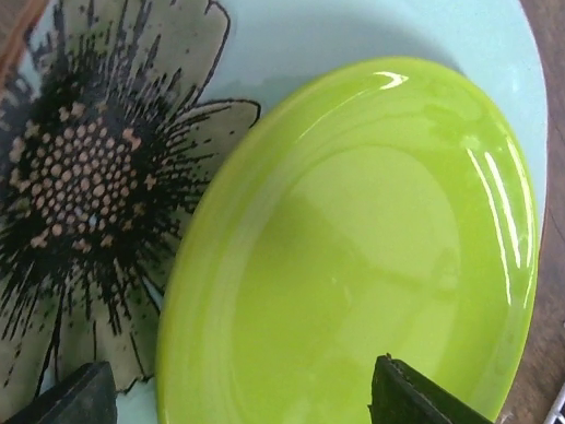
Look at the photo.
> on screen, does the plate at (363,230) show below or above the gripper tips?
In the camera image, the plate at (363,230) is above the gripper tips.
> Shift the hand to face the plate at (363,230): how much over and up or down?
Pointing the fingers straight at the plate at (363,230) calls for a shift of 3.8 cm right and 1.5 cm up.
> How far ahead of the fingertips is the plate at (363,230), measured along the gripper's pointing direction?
Projected onto the approach axis, the distance from the fingertips to the plate at (363,230) comes to 5.2 cm.
